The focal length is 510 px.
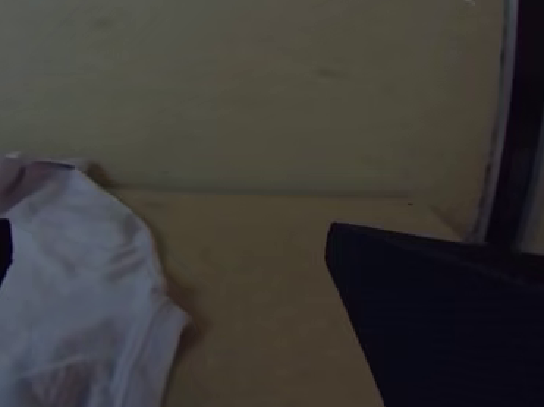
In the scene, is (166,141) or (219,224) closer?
(219,224)

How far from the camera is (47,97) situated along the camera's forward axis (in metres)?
0.523

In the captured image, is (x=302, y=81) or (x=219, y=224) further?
(x=302, y=81)

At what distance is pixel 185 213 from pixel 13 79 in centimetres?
25.5

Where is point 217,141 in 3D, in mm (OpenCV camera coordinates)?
(-61, -70, 563)

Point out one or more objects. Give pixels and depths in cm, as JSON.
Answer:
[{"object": "shirt", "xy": [54, 346], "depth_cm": 28.6}]

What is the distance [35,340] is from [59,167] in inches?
11.41

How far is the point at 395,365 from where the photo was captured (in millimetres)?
88

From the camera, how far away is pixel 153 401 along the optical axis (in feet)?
0.852

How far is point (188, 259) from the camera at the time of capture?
1.368 feet

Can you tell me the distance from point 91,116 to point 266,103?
7.79 inches

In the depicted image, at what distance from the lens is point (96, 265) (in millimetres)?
382

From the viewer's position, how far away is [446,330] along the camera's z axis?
0.074 m

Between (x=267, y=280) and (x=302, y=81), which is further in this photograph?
(x=302, y=81)

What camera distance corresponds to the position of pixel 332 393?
28.4 cm

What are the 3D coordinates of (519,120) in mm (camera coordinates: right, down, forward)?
(329, -91, 599)

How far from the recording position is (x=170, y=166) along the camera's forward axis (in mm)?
567
